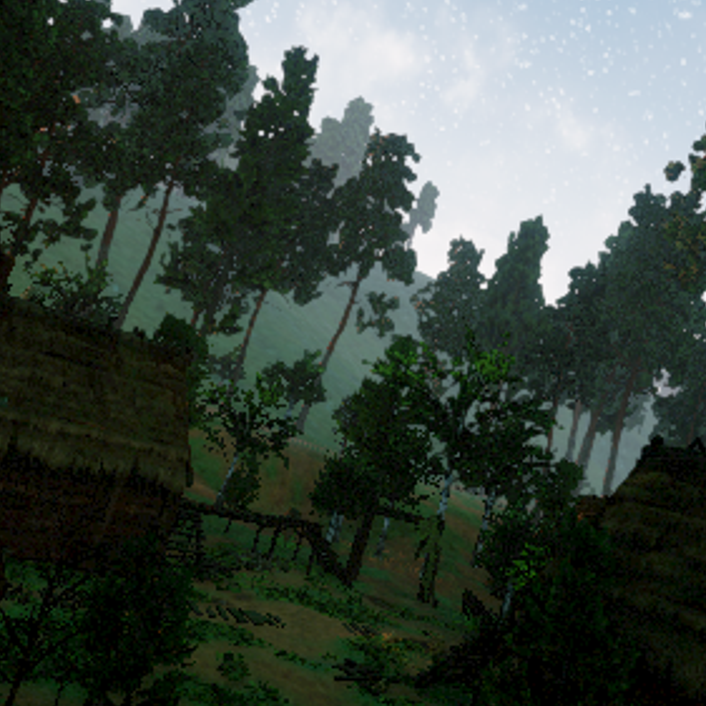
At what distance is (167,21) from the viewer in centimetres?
7552

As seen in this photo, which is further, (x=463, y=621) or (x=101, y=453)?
(x=463, y=621)

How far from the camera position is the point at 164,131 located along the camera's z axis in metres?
66.1

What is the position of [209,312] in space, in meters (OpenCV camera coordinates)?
(-11.76, -4.09, 71.32)

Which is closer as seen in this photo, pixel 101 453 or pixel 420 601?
pixel 101 453

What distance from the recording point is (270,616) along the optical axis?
30.0 metres

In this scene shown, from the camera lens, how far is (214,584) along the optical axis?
3292 centimetres

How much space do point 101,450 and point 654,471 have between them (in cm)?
1834

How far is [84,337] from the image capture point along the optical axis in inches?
1294

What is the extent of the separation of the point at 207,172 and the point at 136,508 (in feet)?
136

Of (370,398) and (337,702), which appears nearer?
(337,702)

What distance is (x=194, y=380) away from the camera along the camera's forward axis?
180 ft

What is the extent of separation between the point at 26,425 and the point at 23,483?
1794mm

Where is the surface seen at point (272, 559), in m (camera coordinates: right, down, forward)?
(-3.08, 8.18, 37.52)

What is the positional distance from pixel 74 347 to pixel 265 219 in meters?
39.6

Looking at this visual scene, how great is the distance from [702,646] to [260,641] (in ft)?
45.3

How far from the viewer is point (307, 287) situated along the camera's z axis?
75.6 m

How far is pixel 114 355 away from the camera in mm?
33052

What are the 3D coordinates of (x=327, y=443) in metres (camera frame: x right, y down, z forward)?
(-1.90, 7.72, 81.15)

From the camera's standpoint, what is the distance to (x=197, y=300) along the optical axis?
241 ft

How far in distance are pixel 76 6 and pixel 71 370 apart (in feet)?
139

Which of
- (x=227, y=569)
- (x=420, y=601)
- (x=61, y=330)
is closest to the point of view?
(x=61, y=330)

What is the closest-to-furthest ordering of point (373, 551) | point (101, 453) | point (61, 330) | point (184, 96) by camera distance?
point (101, 453) < point (61, 330) < point (373, 551) < point (184, 96)
